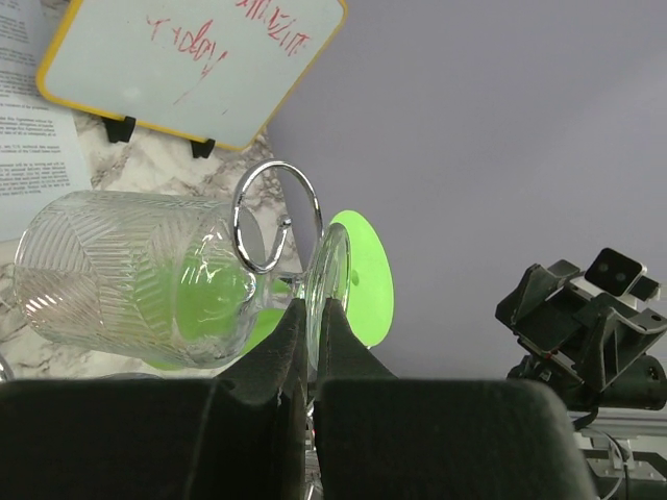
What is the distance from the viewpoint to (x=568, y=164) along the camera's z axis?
2.329ft

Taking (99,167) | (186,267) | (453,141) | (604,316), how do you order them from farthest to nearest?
(453,141)
(99,167)
(604,316)
(186,267)

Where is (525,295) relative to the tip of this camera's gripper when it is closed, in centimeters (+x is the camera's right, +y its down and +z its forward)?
(17.1, 1.6, 20.5)

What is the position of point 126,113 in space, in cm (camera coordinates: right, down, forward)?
(-24.4, -16.5, 46.9)

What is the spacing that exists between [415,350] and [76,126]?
765 mm

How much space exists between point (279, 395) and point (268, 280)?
0.300 feet

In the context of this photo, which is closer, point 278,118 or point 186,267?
point 186,267

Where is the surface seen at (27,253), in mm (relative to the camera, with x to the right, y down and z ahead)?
(-107, -1, 139)

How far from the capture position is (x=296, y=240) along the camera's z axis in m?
0.924

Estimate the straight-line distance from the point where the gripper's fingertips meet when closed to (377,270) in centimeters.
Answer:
9.9

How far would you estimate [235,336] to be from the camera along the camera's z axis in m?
0.148

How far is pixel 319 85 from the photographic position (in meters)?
0.809

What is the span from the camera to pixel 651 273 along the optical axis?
72.8 cm

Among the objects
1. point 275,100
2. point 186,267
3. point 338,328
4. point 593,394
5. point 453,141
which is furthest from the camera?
point 453,141

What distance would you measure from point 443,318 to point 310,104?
0.529 metres

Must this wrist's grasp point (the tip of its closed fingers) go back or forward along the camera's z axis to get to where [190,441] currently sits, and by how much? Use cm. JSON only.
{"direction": "back", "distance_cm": 11.4}

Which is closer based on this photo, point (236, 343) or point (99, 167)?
point (236, 343)

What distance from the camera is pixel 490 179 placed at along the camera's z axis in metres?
0.762

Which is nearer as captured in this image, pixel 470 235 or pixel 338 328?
pixel 338 328

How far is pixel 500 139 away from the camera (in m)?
0.732

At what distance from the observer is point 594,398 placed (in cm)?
42.2

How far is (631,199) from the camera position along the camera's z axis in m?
0.697

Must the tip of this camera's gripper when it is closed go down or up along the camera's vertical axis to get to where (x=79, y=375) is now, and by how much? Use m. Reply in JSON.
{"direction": "down", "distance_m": 0.106}

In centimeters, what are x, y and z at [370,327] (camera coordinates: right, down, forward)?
(1.8, 3.9, 22.0)

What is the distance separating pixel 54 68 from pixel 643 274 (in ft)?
1.996

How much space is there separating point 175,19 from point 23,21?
5.64 inches

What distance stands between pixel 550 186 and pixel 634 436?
55.3cm
